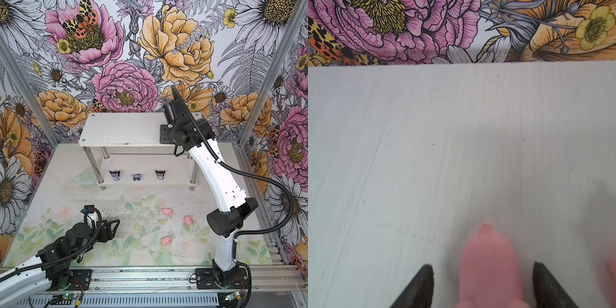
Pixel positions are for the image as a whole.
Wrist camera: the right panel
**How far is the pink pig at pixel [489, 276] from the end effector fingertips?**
1.7 centimeters

